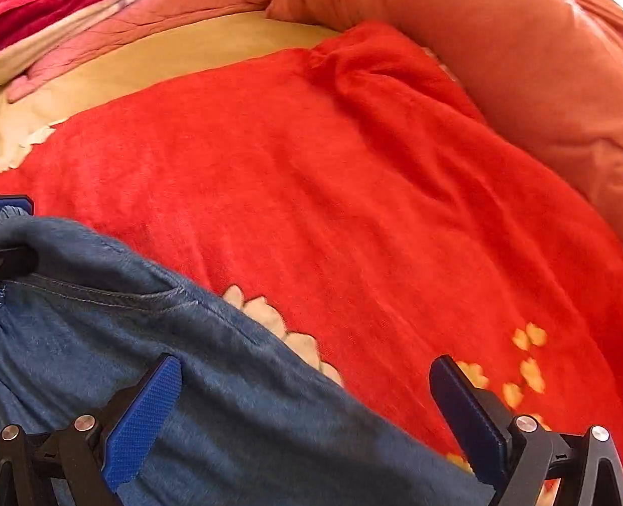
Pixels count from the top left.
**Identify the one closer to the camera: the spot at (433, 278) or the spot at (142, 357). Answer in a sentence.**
Looking at the spot at (433, 278) and the spot at (142, 357), what sits nearer the lens is the spot at (142, 357).

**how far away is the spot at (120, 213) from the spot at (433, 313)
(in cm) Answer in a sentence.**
The actual distance between the spot at (433, 313) and the spot at (120, 213) is close to 18.9 cm.

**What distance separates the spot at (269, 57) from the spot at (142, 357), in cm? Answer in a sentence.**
The estimated distance from the spot at (142, 357) to the spot at (269, 57) is 30.7 cm.

